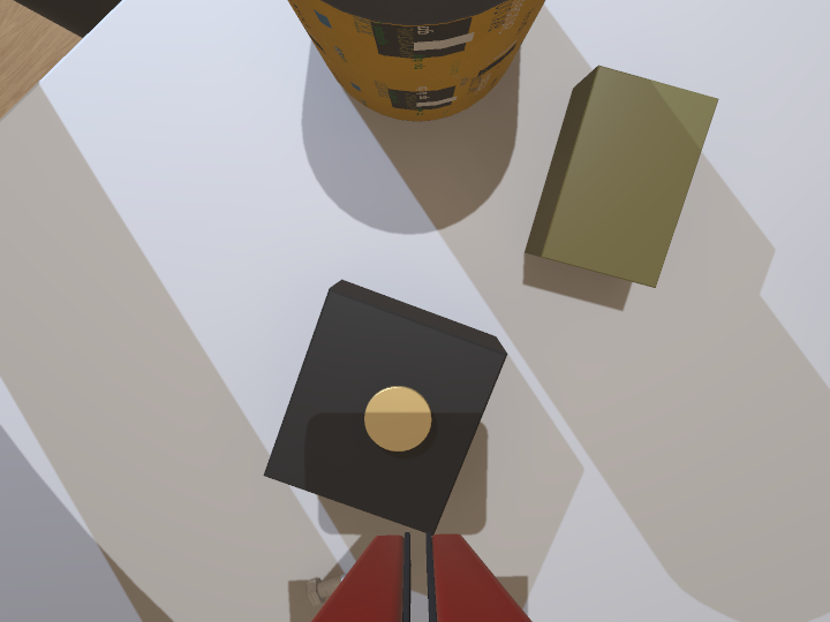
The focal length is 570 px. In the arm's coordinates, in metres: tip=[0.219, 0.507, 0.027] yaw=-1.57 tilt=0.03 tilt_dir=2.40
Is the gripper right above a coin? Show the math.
Coin: pixel (398, 418)
Spot straight below the gripper: (419, 423)
Gap right in the picture ~ -0.007 m
Gap up in the picture ~ 0.001 m
Picture right, in the arm's axes = (cos(yaw), sin(yaw)) = (cos(-1.57), sin(-1.57)) = (0.001, -1.000)
Picture up, in the arm's axes = (-sin(yaw), cos(yaw)) = (1.000, 0.001)
Move = gap right * picture right + gap up * picture up = -0.007 * (0.001, -1.000) + 0.001 * (1.000, 0.001) = (0.001, 0.007) m
Target = tip + move = (0.219, 0.507) + (0.001, 0.007) = (0.220, 0.514) m
Length of the move = sqrt(0.001**2 + 0.007**2) = 0.007 m
Lined up (within 0.02 m)? 0.007 < 0.02, so yes
